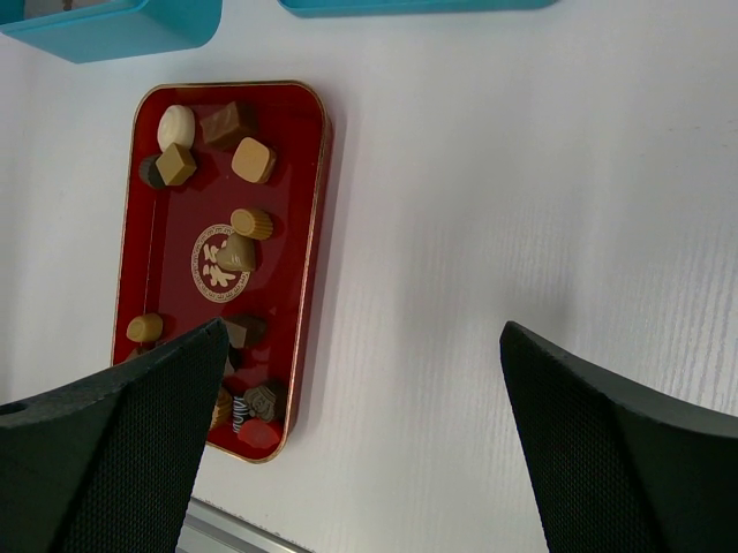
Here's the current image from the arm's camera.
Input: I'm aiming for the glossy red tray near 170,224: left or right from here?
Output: Left
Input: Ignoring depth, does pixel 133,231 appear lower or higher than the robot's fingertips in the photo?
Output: Higher
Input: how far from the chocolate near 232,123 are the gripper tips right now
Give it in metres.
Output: 0.201 m
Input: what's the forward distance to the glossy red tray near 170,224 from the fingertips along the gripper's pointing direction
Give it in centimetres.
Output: 16.4 cm
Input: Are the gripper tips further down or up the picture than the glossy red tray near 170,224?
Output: Down
